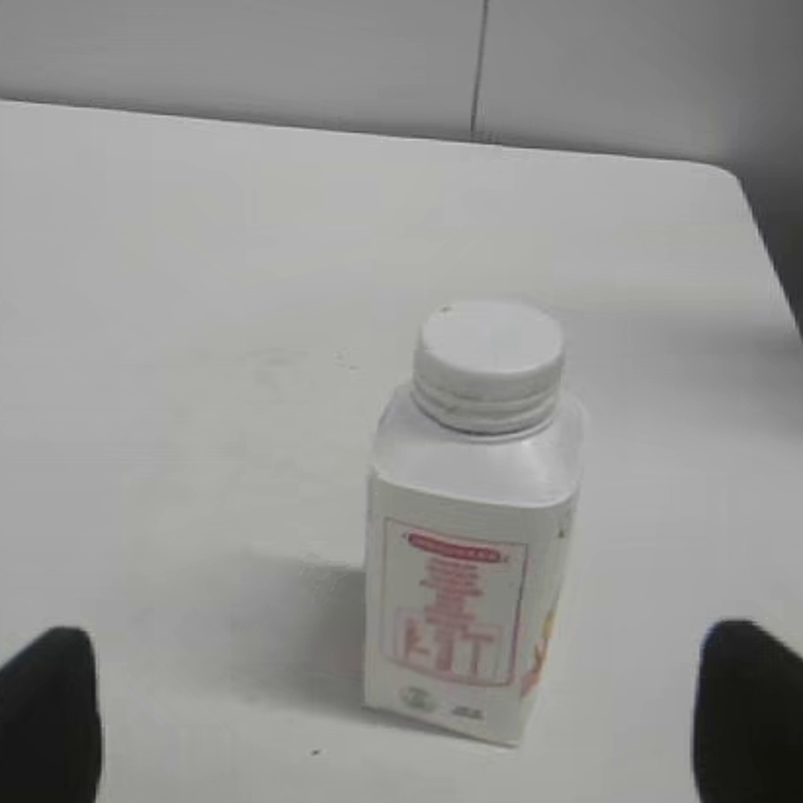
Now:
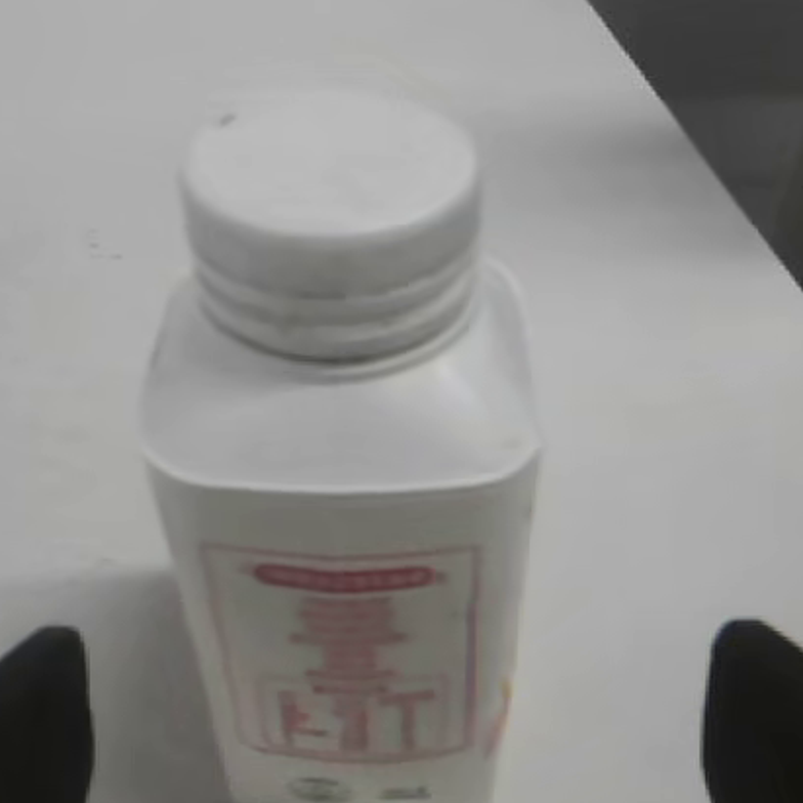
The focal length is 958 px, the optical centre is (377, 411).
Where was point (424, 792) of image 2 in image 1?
[480, 714]
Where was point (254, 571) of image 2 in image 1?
[408, 537]
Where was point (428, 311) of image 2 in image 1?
[522, 417]
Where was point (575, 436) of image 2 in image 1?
[642, 541]
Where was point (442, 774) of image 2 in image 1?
[493, 703]
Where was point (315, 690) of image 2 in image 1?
[427, 621]
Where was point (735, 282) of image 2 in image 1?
[798, 461]
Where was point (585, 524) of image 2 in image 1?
[632, 598]
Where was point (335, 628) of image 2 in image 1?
[445, 579]
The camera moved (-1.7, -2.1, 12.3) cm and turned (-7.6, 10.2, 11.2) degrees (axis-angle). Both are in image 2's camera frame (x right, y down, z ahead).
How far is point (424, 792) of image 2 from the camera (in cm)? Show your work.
Match in image 1: (480, 714)
Lens distortion: small
Corrected for the turn = (480, 714) rotated by (7.6, -10.2, -11.2) degrees = (352, 570)
Shift in y = 570 - 792 = -222 px
Pixels from centre = 570 - 411 = 159 px
Depth = (focal length * move down - pixels from centre * move ahead) / shift = (958 * (-2.1) - 159 * 12.3) / (-222) = (-2011.8 - 1955.7) / (-222) = -3967.5 / (-222) = 17.9 cm
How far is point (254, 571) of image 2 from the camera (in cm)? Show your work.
Match in image 1: (408, 537)
Lens distortion: small
Corrected for the turn = (408, 537) rotated by (7.6, -10.2, -11.2) degrees = (249, 418)
Shift in y = 418 - 571 = -153 px
Pixels from centre = 418 - 411 = 7 px
Depth = (focal length * move down - pixels from centre * move ahead) / shift = (958 * (-2.1) - 7 * 12.3) / (-153) = (-2011.8 - 86.1) / (-153) = -2097.9 / (-153) = 13.7 cm
